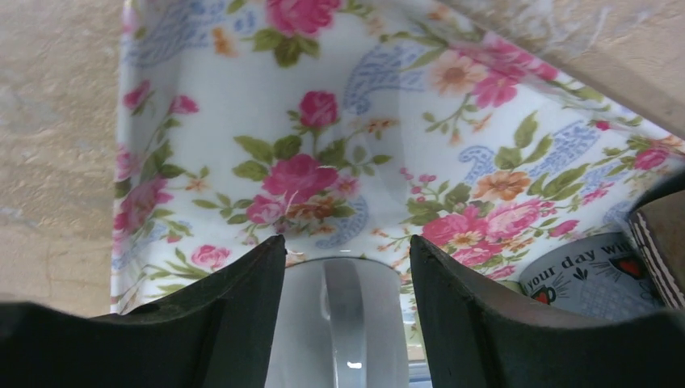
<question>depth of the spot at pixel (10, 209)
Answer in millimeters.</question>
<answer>120 mm.</answer>
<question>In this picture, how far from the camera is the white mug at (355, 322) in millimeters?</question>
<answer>151 mm.</answer>
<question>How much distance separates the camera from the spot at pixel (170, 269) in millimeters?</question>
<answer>160 mm.</answer>
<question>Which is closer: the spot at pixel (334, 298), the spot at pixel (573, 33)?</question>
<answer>The spot at pixel (573, 33).</answer>
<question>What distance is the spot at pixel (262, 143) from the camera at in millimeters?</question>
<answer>111 mm.</answer>
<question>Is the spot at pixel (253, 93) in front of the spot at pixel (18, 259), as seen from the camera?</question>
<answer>Yes.</answer>
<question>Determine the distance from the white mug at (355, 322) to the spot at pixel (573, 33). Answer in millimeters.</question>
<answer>129 mm.</answer>
